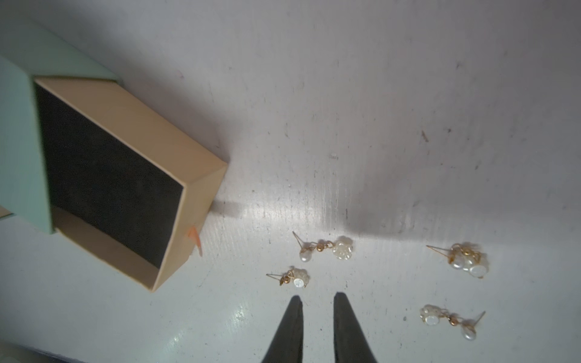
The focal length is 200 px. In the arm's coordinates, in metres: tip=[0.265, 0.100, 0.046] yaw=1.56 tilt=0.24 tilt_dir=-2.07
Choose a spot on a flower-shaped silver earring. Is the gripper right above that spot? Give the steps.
Flower-shaped silver earring: pixel (430, 313)
Going straight down, the gripper lands at: (317, 253)
Gap right in the picture ≈ 0.070 m
Gap up in the picture ≈ -0.030 m
Picture right, in the arm's axes = (cos(yaw), sin(yaw)) = (cos(1.56), sin(1.56)) = (0.011, 1.000)
Picture up, in the arm's axes = (-sin(yaw), cos(yaw)) = (-1.000, 0.011)
Move = gap right × picture right + gap up × picture up = 0.070 × (0.011, 1.000) + (-0.030) × (-1.000, 0.011) = (0.031, 0.070) m
Goal = tip + move = (0.265, 0.100) + (0.031, 0.070) = (0.296, 0.170) m
Distance to move = √(0.031² + 0.070²) = 0.077 m
Lined up (within 0.02 m)? 0.077 ≥ 0.02, so no
